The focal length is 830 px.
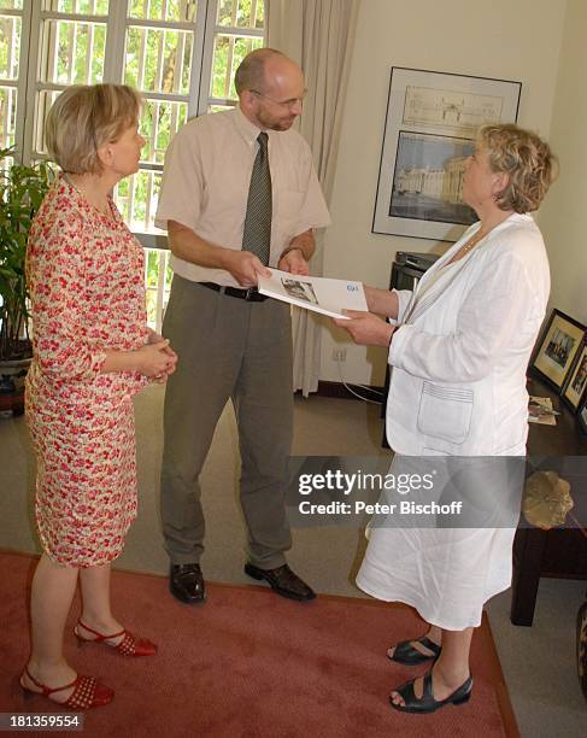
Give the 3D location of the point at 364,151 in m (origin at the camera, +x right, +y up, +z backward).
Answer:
(0.46, 1.39, -5.32)

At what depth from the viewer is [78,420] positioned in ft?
6.40

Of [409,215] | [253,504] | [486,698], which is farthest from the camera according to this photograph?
[409,215]

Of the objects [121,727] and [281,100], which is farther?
[281,100]

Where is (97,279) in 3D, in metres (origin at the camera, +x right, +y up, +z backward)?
(-0.45, 0.21, -1.90)

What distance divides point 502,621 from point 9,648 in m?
1.60

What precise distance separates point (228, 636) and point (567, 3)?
4.31 metres

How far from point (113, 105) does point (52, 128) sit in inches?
5.9

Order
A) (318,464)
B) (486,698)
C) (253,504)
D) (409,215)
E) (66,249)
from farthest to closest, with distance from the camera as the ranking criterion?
(409,215)
(318,464)
(253,504)
(486,698)
(66,249)

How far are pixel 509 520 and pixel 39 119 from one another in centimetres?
467

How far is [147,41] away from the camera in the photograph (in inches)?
216

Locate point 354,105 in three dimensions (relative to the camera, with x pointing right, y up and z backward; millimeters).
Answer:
(389, 1668, -5262)

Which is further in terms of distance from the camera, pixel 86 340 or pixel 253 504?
pixel 253 504

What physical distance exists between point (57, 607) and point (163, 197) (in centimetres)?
125

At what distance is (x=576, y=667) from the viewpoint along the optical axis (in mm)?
2600

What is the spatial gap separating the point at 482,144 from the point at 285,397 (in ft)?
3.61

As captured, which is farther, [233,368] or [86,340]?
[233,368]

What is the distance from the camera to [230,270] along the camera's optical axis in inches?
94.9

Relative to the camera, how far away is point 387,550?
226 cm

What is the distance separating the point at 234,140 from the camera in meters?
2.61

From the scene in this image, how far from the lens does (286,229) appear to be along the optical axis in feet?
8.97

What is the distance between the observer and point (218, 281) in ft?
8.48

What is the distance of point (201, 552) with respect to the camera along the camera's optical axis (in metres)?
2.83
